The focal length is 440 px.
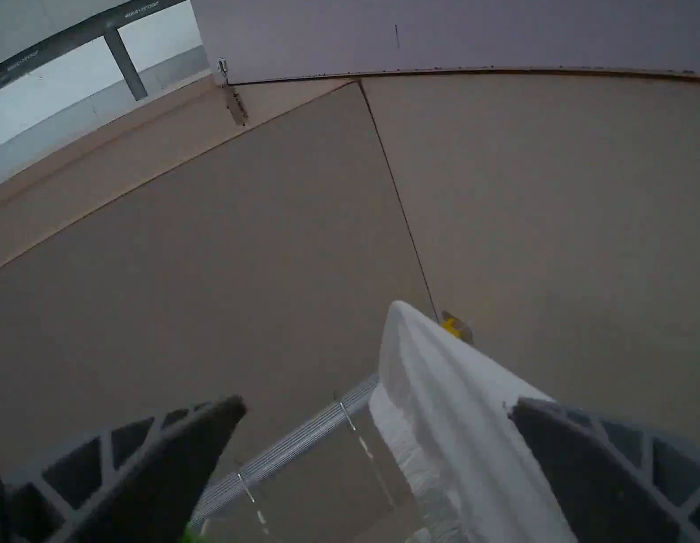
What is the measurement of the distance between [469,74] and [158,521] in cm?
25.1

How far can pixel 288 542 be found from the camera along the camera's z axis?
1.574ft

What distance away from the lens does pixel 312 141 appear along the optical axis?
34.7 cm

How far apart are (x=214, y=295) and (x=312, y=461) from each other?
205 millimetres

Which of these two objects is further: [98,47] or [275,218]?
[98,47]

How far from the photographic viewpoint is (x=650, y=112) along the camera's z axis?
0.514ft

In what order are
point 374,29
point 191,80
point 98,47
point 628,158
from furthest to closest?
point 98,47 > point 191,80 > point 374,29 > point 628,158

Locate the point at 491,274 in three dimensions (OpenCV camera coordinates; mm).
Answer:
(108, 2, 324)

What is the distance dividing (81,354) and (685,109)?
15.33 inches

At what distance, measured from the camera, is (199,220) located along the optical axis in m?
0.327

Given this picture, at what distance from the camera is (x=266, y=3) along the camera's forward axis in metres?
0.440

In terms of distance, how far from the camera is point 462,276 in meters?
0.366

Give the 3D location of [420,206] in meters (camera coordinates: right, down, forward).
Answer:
(0.060, -0.056, 0.370)

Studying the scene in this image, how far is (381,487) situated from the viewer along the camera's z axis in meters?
0.529

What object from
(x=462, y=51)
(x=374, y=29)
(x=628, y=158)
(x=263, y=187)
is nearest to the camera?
(x=628, y=158)

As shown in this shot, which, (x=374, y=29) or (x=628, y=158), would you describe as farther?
(x=374, y=29)

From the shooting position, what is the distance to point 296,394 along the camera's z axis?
15.90 inches

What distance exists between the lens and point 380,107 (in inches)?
13.51

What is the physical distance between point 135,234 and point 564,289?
295 millimetres

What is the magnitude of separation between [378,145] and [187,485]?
1.081 feet

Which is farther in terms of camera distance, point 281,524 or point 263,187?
point 281,524

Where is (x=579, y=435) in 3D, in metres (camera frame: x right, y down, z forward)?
(0.046, 0.033, 0.081)

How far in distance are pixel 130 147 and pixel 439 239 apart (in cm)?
64.6
